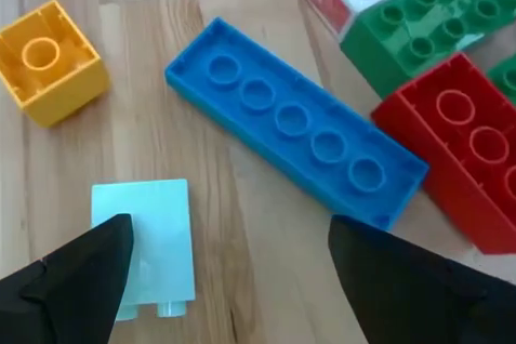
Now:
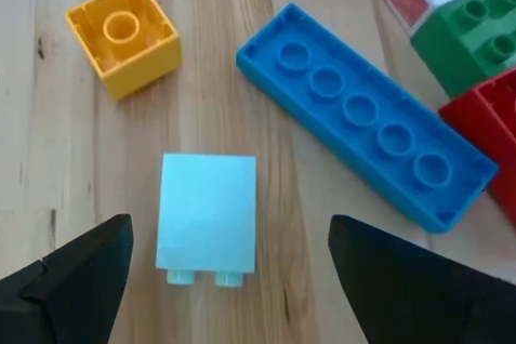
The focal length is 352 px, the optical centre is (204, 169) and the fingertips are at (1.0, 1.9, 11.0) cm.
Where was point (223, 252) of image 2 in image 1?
[162, 283]
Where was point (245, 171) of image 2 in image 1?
[178, 194]
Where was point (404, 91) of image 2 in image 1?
[333, 97]
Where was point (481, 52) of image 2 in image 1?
[402, 55]
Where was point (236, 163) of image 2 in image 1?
[169, 187]
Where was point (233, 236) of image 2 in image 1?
[170, 264]
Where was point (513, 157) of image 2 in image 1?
[439, 155]
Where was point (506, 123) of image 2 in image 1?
[429, 123]
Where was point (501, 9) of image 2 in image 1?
[416, 12]
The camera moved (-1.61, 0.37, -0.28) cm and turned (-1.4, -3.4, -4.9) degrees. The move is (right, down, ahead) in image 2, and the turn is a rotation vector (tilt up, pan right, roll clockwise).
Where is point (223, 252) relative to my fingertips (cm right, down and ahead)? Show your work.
Same point in image 1: (162, 283)
Lens distortion: small
Corrected for the turn = (162, 283) rotated by (1.4, 3.4, 4.9) degrees = (174, 270)
Parallax in x = 174 - 223 = -49 px
Pixels from centre = 174 - 204 = -30 px
Depth = (focal length * move right - pixels from centre * move ahead) / parallax = (352 * (-1.61) - (-30) * (-0.28)) / (-49) = (-566.72 - 8.4) / (-49) = -575.12 / (-49) = 11.7 cm
Right of the camera = (x - centre x) * depth / focal length = (223 - 204) * 11.7 / 352 = 0.6 cm
Down from the camera = (y - centre y) * depth / focal length = (252 - 169) * 11.7 / 352 = 2.8 cm
Offset = (right, down, depth) - fingertips = (0.6, 2.8, 11.7) - (1.0, 1.9, 11.0) = (-0.4, 0.9, 0.7) cm
Between the fingers? maybe
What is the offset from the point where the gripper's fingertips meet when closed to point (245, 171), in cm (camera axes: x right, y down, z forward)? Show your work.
Same point in image 1: (178, 194)
Lens distortion: small
Corrected for the turn = (178, 194) rotated by (1.4, 3.4, 4.9) degrees = (197, 184)
Parallax in x = 197 - 245 = -48 px
Pixels from centre = 197 - 204 = -7 px
Depth = (focal length * move right - pixels from centre * move ahead) / parallax = (352 * (-1.61) - (-7) * (-0.28)) / (-48) = (-566.72 - 1.96) / (-48) = -568.68 / (-48) = 11.8 cm
Right of the camera = (x - centre x) * depth / focal length = (245 - 204) * 11.8 / 352 = 1.4 cm
Down from the camera = (y - centre y) * depth / focal length = (171 - 169) * 11.8 / 352 = 0.1 cm
Offset = (right, down, depth) - fingertips = (1.4, 0.1, 11.8) - (1.0, 1.9, 11.0) = (0.4, -1.8, 0.8) cm
Between the fingers? no
